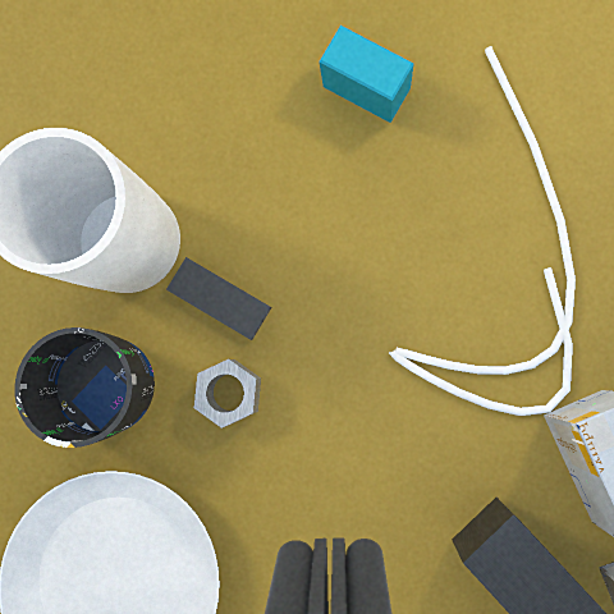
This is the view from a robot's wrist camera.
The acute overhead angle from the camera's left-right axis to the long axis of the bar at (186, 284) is 31 degrees.
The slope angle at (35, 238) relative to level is 89 degrees.
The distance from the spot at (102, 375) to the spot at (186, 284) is 8.2 cm.
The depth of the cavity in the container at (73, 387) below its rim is 4.3 cm.
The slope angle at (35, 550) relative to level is 34 degrees.
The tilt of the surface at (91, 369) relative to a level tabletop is 0 degrees.
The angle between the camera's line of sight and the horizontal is 82 degrees.
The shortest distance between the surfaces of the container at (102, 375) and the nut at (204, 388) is 3.2 cm.
